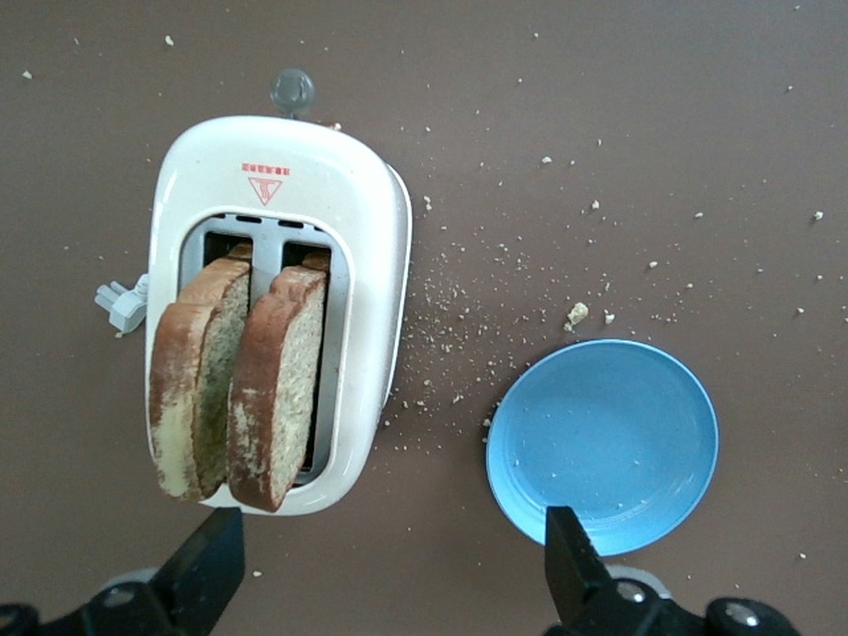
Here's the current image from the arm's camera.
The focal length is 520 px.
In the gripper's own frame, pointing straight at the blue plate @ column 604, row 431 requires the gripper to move down.
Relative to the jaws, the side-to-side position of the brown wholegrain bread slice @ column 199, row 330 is 3.3 inches left.
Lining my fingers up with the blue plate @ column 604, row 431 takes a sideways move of 6.5 inches right.
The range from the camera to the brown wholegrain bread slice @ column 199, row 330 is 8.3 inches.
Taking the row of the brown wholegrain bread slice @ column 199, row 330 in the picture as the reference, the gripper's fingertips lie below it.
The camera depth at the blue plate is 17.7 inches.
